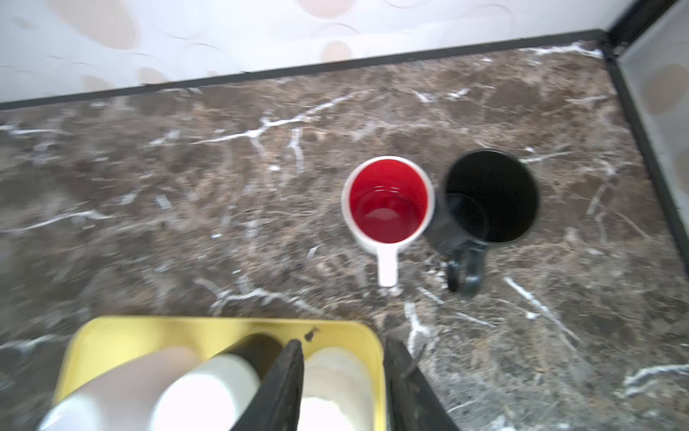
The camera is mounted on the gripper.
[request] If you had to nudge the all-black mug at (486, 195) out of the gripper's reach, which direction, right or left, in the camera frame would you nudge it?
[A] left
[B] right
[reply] B
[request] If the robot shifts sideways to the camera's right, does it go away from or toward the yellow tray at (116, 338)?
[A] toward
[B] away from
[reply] B
